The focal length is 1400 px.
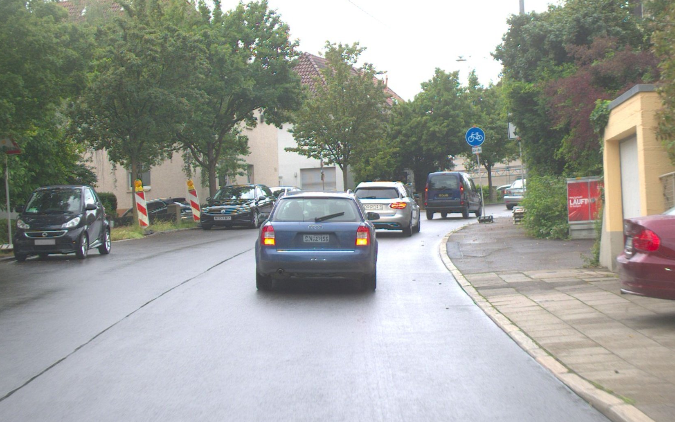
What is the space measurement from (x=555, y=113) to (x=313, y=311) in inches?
697

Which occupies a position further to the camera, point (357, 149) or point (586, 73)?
point (357, 149)

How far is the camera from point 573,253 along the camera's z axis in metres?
26.1

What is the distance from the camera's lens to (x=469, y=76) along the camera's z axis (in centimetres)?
7884

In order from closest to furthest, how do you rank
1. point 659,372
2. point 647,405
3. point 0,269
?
point 647,405
point 659,372
point 0,269

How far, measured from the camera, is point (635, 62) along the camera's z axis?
3036cm

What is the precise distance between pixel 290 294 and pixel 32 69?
40.4ft

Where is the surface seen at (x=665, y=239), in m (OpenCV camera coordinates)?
(3.17, 0.27, 13.51)

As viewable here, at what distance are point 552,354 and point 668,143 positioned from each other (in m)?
7.48

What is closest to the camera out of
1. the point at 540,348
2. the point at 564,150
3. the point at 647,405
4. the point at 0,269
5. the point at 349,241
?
the point at 647,405

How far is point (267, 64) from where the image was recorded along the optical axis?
167 ft

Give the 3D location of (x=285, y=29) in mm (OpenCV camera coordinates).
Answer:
(-1996, -6927, 53793)

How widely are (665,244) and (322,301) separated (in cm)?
567

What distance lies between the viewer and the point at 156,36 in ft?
148

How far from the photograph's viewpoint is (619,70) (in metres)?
29.5

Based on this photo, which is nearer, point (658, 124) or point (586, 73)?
point (658, 124)

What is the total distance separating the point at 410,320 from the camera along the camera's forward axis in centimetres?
1577

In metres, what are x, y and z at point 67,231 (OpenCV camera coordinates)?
(-5.59, 0.42, 29.09)

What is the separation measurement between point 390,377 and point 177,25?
41.3m

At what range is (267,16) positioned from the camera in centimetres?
5366

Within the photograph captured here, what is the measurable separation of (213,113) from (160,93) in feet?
21.3

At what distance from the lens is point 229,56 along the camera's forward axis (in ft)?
162

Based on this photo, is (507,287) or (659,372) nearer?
(659,372)
